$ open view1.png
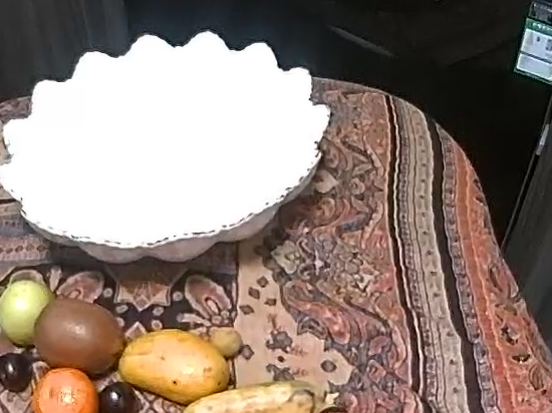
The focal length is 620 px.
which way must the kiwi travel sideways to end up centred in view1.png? Right.
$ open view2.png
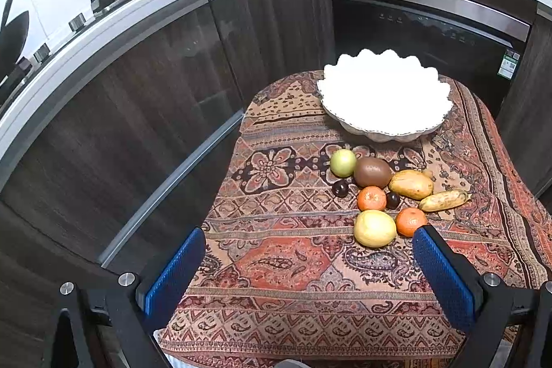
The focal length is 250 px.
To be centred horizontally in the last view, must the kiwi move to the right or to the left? Left.
